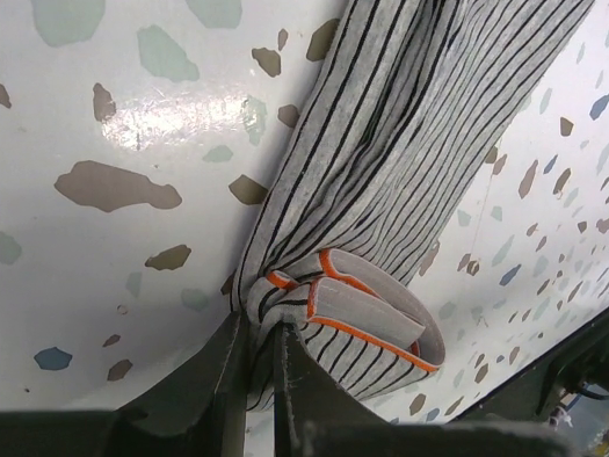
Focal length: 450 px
camera depth of pixel (108, 441):
4 cm
estimated depth of pixel (384, 94):
14 cm
pixel (365, 35) distance to camera:
13 cm
depth of pixel (349, 217):
15 cm
estimated depth of pixel (74, 345):
12 cm
